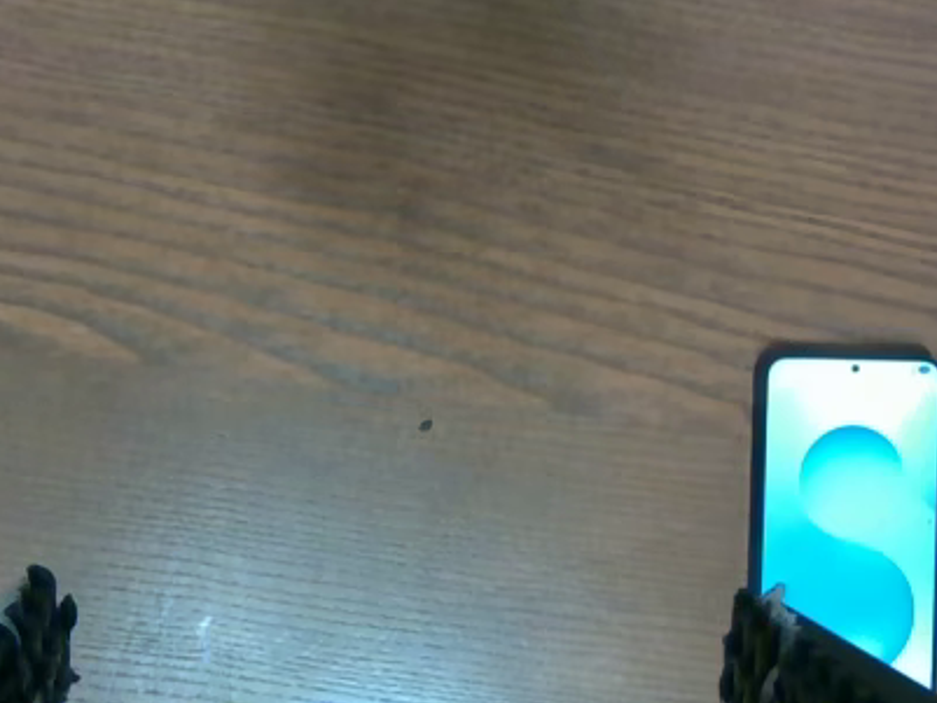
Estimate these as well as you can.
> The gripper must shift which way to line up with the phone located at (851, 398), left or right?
right
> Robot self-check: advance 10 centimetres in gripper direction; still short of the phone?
Yes
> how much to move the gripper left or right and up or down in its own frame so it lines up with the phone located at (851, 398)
Right 17.8 centimetres; down 6.8 centimetres
